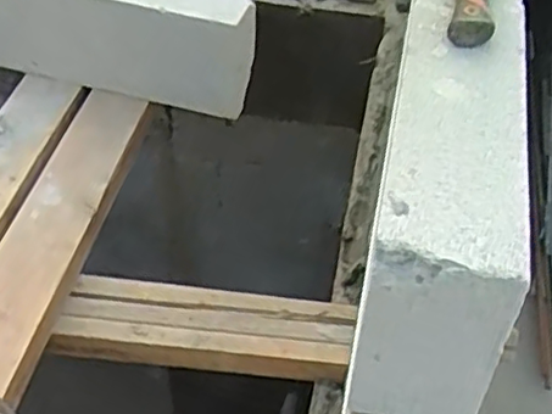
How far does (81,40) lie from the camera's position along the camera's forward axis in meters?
1.31

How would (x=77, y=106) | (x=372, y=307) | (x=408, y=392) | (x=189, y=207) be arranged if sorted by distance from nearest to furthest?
(x=372, y=307), (x=408, y=392), (x=77, y=106), (x=189, y=207)

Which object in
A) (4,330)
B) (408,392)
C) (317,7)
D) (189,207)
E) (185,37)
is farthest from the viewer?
(189,207)

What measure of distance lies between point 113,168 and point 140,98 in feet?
0.49

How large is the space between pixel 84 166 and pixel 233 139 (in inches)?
32.86

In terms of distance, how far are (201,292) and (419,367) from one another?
624 millimetres

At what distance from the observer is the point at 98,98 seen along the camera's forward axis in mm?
1369

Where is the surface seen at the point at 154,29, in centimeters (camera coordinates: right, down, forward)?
(-19.4, -28.4, 125.2)

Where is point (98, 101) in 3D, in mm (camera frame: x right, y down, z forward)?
(-305, -182, 1360)

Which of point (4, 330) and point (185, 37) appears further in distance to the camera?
point (185, 37)

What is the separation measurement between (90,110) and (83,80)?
56 mm

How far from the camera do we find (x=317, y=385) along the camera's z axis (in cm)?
110.1

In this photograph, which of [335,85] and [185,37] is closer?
[185,37]

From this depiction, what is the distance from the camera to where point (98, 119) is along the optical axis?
4.380 ft

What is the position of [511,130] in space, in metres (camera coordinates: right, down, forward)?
(0.172, -0.056, 0.558)

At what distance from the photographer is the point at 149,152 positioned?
84.64 inches

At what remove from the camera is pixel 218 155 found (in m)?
2.10

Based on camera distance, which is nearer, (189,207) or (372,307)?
(372,307)

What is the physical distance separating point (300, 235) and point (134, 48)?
113.9 cm

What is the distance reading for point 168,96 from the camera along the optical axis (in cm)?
131.6

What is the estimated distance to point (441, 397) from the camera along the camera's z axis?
0.58 m

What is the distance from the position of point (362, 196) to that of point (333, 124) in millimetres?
575

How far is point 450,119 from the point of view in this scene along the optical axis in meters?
0.57
